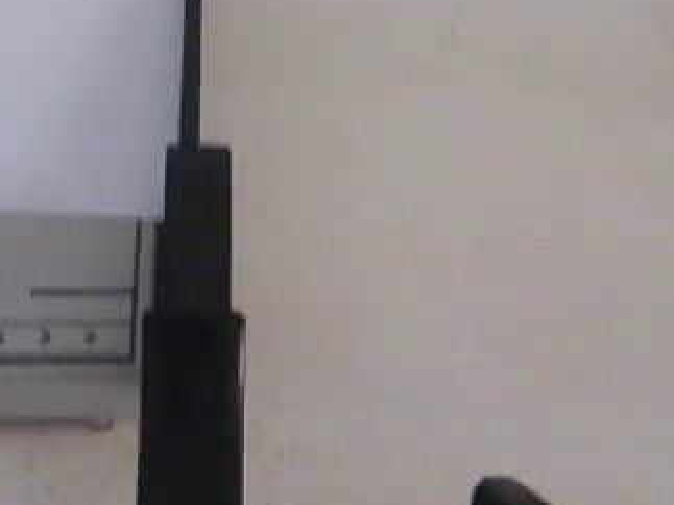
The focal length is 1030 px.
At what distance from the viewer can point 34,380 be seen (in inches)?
8.67

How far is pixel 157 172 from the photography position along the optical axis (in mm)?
247

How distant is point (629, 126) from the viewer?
30.9 centimetres

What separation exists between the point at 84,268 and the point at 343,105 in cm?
10.7

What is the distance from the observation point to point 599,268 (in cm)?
28.4

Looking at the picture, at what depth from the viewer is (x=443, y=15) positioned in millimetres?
328

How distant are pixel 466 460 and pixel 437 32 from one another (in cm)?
13.7

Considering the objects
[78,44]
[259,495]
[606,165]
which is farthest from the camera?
[606,165]

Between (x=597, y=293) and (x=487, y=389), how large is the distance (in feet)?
0.14

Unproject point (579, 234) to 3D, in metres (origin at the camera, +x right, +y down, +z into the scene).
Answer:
(0.065, -0.005, 0.289)

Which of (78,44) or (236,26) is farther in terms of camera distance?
(236,26)

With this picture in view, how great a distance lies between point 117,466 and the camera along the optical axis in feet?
0.81

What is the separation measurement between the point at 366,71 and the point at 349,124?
0.067ft

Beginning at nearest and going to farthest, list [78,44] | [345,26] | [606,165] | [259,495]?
[259,495] < [78,44] < [606,165] < [345,26]

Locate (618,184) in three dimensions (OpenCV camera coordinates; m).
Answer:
(0.077, -0.019, 0.299)

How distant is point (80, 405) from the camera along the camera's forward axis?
9.19 inches

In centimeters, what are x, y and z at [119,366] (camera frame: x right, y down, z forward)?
(-4.7, 2.5, 22.0)

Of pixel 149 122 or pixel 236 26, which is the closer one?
pixel 149 122

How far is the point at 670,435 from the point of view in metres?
0.26

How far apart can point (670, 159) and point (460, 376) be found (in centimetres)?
9.3

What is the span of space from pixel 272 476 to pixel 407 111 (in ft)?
0.39

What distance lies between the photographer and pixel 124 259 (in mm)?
233

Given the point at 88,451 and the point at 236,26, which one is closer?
the point at 88,451
